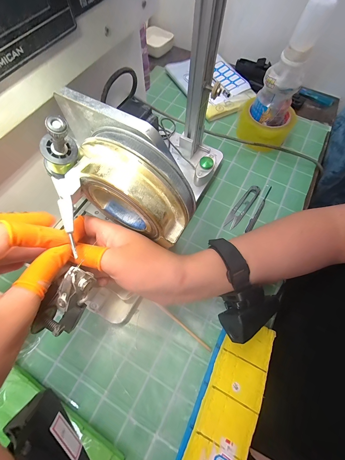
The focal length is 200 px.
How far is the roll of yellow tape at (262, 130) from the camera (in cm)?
41.2
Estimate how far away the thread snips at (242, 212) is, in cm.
36.2
